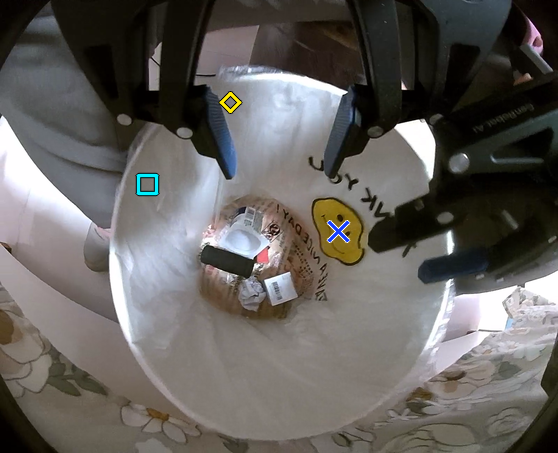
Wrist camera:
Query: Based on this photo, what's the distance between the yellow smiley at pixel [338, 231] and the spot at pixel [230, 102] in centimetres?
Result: ~21.3 cm
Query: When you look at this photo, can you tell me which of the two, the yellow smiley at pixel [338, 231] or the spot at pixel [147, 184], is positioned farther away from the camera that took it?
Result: The yellow smiley at pixel [338, 231]
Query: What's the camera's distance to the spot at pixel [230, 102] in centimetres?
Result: ~12.8 cm
